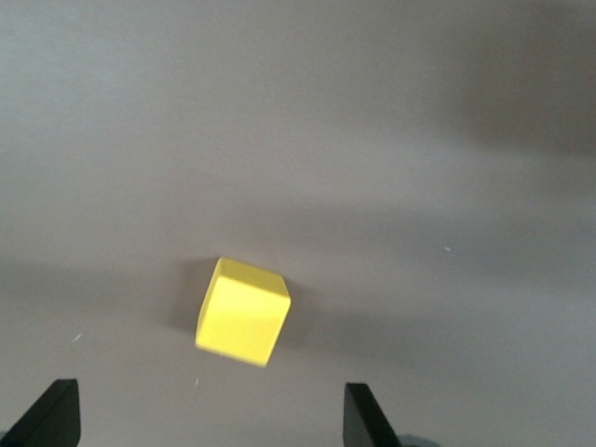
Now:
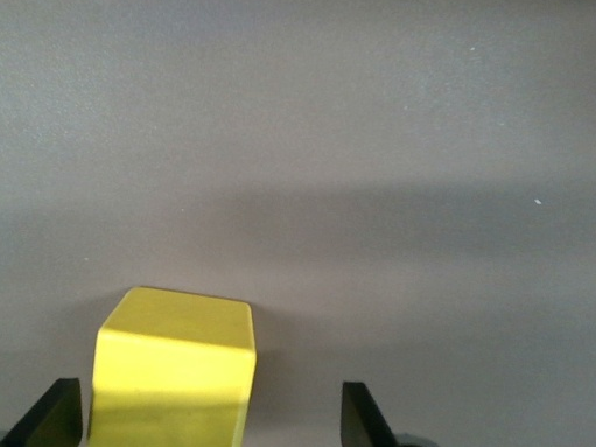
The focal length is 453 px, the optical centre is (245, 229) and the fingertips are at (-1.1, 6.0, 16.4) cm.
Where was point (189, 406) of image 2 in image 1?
[253, 321]
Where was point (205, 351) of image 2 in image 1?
[266, 295]
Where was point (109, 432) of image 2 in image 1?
[211, 326]
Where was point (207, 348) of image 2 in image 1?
[267, 293]
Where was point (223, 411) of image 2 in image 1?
[269, 326]
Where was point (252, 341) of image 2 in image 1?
[287, 293]
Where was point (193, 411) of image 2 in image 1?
[254, 323]
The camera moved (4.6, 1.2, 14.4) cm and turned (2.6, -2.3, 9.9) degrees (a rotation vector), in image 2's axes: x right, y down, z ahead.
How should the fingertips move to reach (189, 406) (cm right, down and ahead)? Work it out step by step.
In image 1: (253, 321)
Lens distortion: small
With the camera's turn undone = (253, 321) rotated by (-2.6, 2.3, -9.9) degrees = (289, 338)
Disparity in x = 289 - 189 = 100 px
Pixels from centre = 289 - 245 = 44 px
Depth = (focal length * move right - pixels from centre * move ahead) / disparity = (453 * 4.6 - 44 * 14.4) / 100 = (2083.8 - 633.6) / 100 = 1450.2 / 100 = 14.5 cm
Right of the camera = (x - centre x) * depth / focal length = (189 - 245) * 14.5 / 453 = -1.8 cm
Down from the camera = (y - centre y) * depth / focal length = (406 - 229) * 14.5 / 453 = 5.7 cm
From the fingertips = (right, down, depth) - fingertips = (-1.8, 5.7, 14.5) - (-1.1, 6.0, 16.4) = (-0.7, -0.3, -1.9) cm
If I closed now, would that point be between the fingertips? yes
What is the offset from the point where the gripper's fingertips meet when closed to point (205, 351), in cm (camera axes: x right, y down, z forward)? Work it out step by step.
In image 1: (266, 295)
Lens distortion: small
With the camera's turn undone = (266, 295) rotated by (-2.6, 2.3, -9.9) degrees = (297, 310)
Disparity in x = 297 - 205 = 92 px
Pixels from centre = 297 - 245 = 52 px
Depth = (focal length * move right - pixels from centre * move ahead) / disparity = (453 * 4.6 - 52 * 14.4) / 92 = (2083.8 - 748.8) / 92 = 1335 / 92 = 14.5 cm
Right of the camera = (x - centre x) * depth / focal length = (205 - 245) * 14.5 / 453 = -1.3 cm
Down from the camera = (y - centre y) * depth / focal length = (351 - 229) * 14.5 / 453 = 3.9 cm
From the fingertips = (right, down, depth) - fingertips = (-1.3, 3.9, 14.5) - (-1.1, 6.0, 16.4) = (-0.2, -2.1, -1.9) cm
If I closed now, would that point be between the fingertips? no
